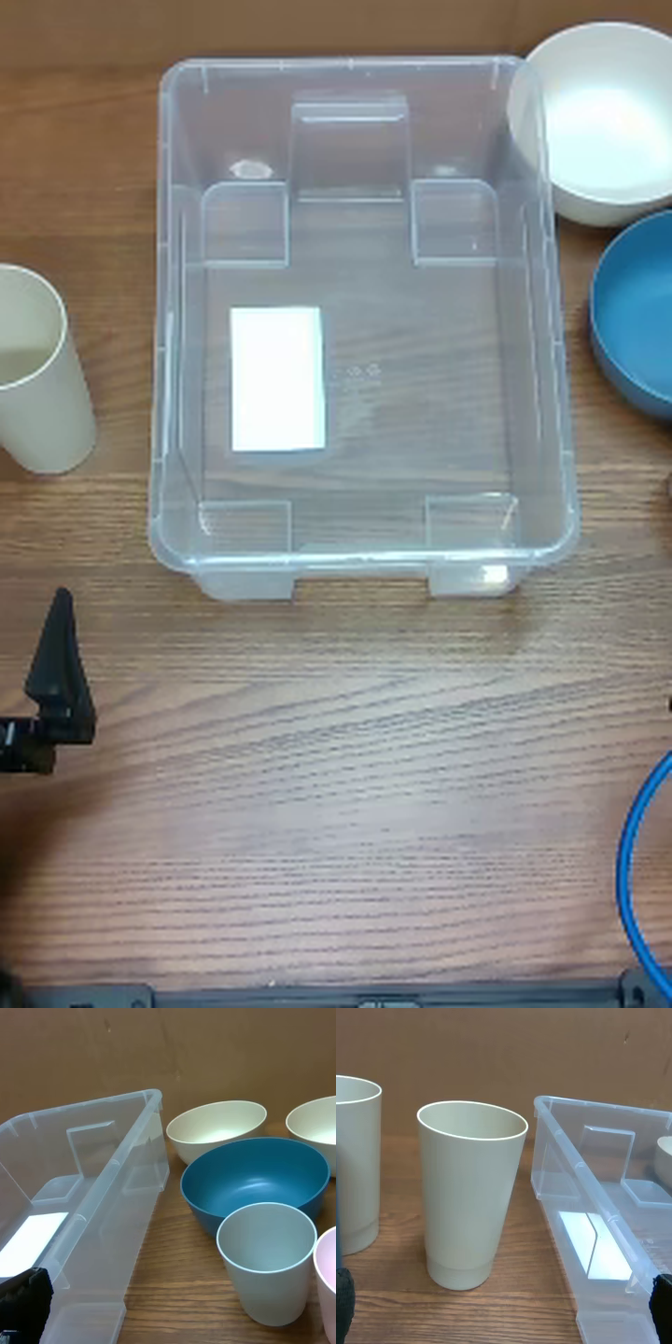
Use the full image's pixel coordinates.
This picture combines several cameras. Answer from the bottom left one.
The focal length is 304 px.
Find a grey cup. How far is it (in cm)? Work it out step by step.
Location: (267, 1260)
Edges: (253, 1318), (272, 1202)
Span in pixels = √((272 − 253)² + (1318 − 1202)²) = 118 px
Real span ≈ 10.0 cm
Depth = focal length × real span / span in pixels = 304 × 10.0 / 118 = 25.8 cm
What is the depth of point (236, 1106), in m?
0.565
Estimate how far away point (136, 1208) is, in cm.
36.0
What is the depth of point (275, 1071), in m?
0.551
